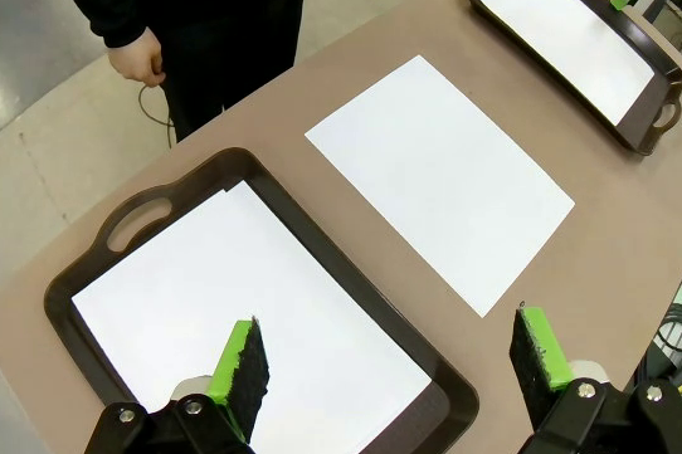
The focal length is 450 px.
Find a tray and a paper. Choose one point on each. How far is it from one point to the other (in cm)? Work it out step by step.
Tray: at (639, 130), depth ≈ 64.2 cm
Paper: at (472, 203), depth ≈ 54.1 cm
Gap across the image ≈ 33.3 cm
Depth gap = 64.2 - 54.1 = 10.1 cm
Straight-line distance = sqrt(gap across the image^2 + depth gap^2) = sqrt(33.3^2 + 10.1^2) = 34.8 cm
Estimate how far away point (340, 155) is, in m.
0.532
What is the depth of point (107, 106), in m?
1.448
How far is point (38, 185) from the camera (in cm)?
129.8
